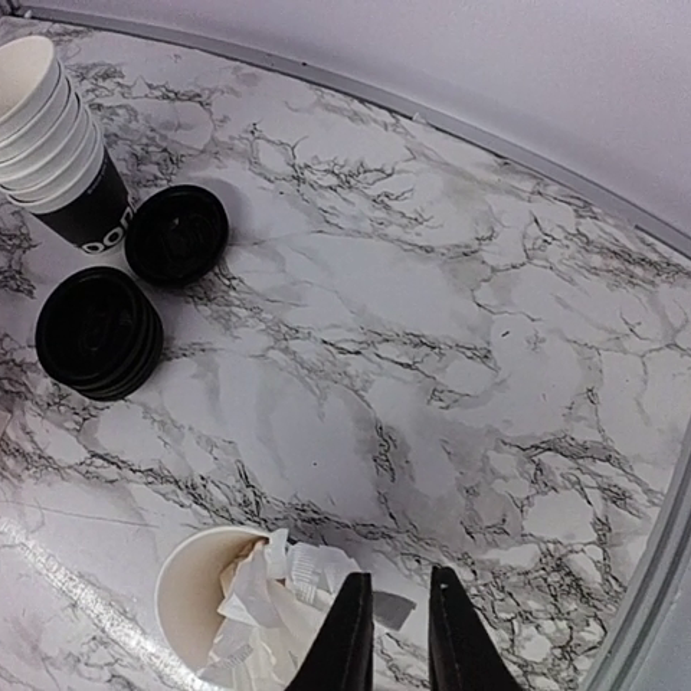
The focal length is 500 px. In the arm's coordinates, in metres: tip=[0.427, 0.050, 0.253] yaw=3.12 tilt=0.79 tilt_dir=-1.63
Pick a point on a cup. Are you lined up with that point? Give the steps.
Cup: pixel (187, 589)
Going straight down, the gripper lands at: (383, 536)
Error right in the image ≈ -0.104 m
Error up in the image ≈ -0.029 m
Image right, in the arm's axes = (cos(yaw), sin(yaw)) = (cos(3.12), sin(3.12)) = (-1.000, 0.022)
Image up, in the arm's axes = (-sin(yaw), cos(yaw)) = (-0.022, -1.000)
Move = error right · image right + error up · image up = -0.104 · (-1.000, 0.022) + (-0.029) · (-0.022, -1.000) = (0.105, 0.027) m
New position = tip + move = (0.427, 0.050) + (0.105, 0.027) = (0.532, 0.077) m
Distance to move = √(0.105² + 0.027²) = 0.108 m
Lined up (within 0.02 m)? 0.108 ≥ 0.02, so no
